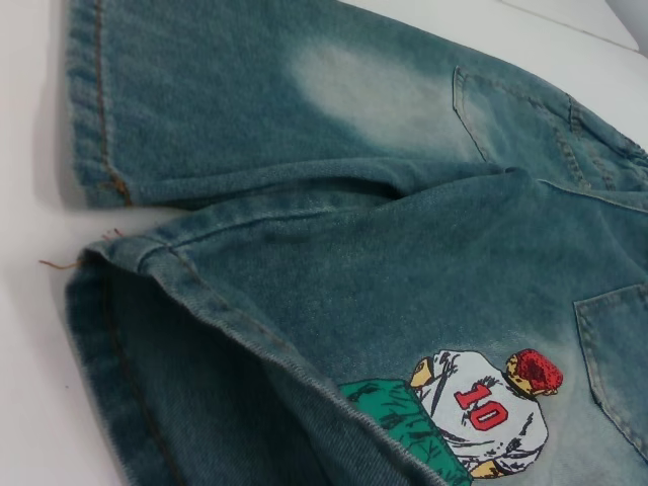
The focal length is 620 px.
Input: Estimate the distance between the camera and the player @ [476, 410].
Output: Depth: 25.9 centimetres.
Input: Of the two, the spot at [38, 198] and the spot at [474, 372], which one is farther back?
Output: The spot at [474, 372] sits farther back.
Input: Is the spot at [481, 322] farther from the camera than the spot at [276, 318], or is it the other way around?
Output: The spot at [481, 322] is further.
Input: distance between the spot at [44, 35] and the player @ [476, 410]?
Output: That's roughly 23.6 centimetres.
